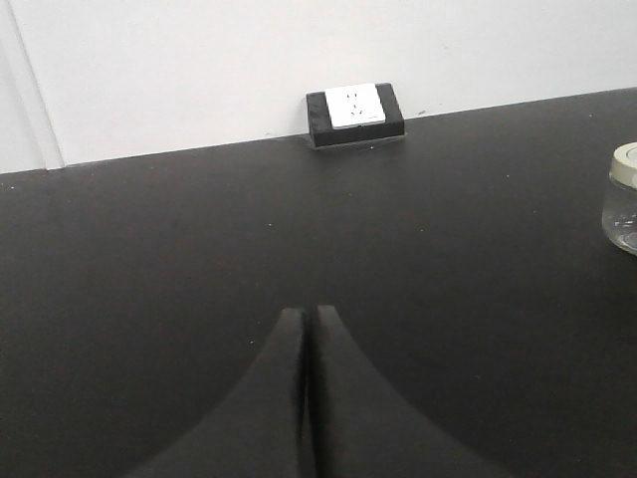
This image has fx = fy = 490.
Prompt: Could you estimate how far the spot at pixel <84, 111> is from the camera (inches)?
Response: 32in.

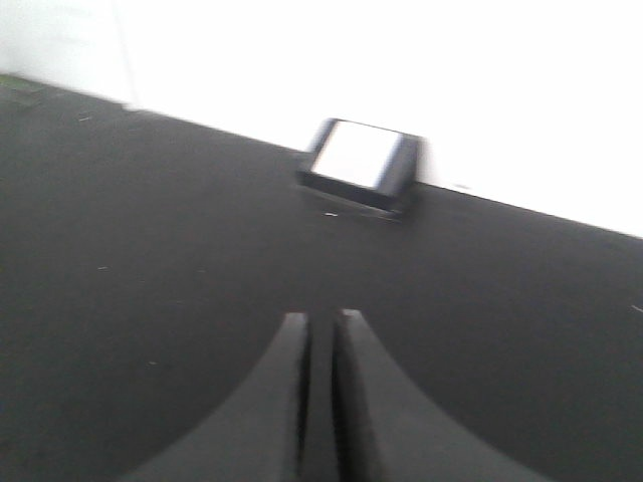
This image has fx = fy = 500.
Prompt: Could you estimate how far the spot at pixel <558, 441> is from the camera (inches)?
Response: 15in.

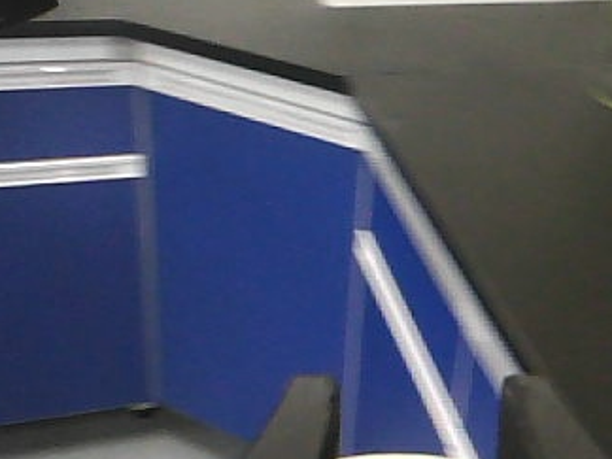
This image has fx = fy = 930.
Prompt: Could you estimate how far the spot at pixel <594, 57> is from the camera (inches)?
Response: 46in.

